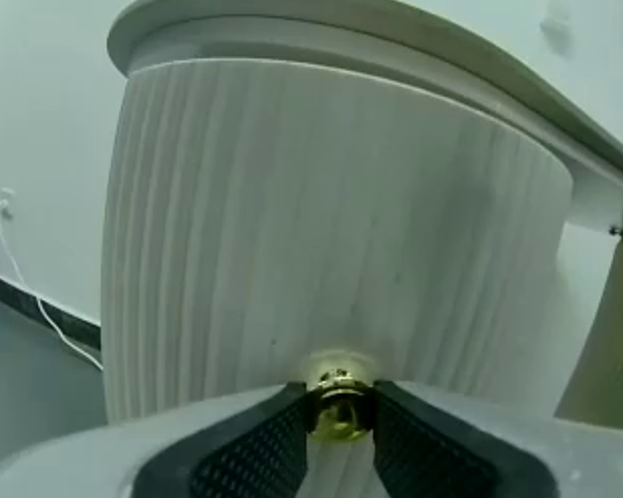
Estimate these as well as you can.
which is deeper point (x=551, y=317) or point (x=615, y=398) point (x=551, y=317)
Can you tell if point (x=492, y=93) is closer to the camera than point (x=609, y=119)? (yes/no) Yes
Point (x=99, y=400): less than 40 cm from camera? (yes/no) No
